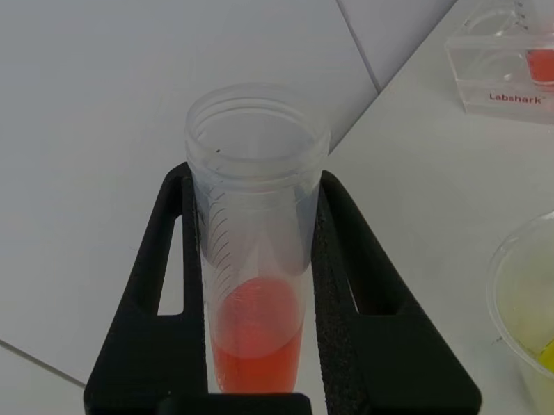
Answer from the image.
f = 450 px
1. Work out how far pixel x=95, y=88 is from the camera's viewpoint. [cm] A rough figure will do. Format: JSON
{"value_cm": 29}
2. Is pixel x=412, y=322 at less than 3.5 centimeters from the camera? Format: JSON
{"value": false}
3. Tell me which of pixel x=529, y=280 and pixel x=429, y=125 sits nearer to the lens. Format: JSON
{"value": "pixel x=529, y=280"}
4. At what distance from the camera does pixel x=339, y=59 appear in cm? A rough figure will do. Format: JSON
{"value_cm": 44}
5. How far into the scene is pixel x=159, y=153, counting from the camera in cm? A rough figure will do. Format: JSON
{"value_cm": 34}
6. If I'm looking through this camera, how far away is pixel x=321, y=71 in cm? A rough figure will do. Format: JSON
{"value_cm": 43}
